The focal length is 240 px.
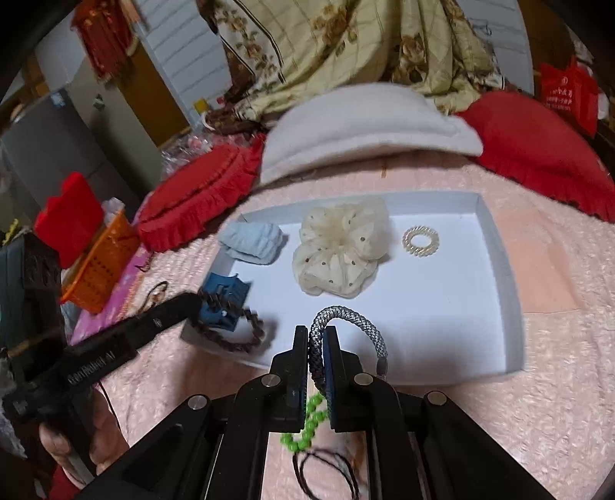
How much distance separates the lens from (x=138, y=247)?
0.530 metres

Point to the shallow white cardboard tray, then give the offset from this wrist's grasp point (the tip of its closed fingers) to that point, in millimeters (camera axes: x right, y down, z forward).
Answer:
(496, 246), offset (188, -64, 55)

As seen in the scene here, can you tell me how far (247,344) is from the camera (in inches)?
9.33

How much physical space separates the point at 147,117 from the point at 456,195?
5.074 feet

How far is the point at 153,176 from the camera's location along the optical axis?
130.7 centimetres

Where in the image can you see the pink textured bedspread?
[538,404]

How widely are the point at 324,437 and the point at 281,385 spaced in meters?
0.129

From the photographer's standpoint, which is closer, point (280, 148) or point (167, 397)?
point (167, 397)

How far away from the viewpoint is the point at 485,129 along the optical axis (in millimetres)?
269

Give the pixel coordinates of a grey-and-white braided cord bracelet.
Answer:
(346, 317)

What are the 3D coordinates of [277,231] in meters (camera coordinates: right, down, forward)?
(-0.040, -0.053, 0.293)

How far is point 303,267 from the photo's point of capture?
0.237 m

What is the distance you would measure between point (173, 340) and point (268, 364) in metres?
0.159

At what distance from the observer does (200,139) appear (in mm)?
778

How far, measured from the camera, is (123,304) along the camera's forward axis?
396 mm

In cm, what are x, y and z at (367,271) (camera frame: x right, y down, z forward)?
(5.6, -0.2, 22.3)

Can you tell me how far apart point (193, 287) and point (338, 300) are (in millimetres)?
214

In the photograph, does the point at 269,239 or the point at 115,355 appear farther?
the point at 269,239

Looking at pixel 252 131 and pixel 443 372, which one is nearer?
pixel 443 372

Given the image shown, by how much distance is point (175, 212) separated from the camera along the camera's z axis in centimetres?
38.1
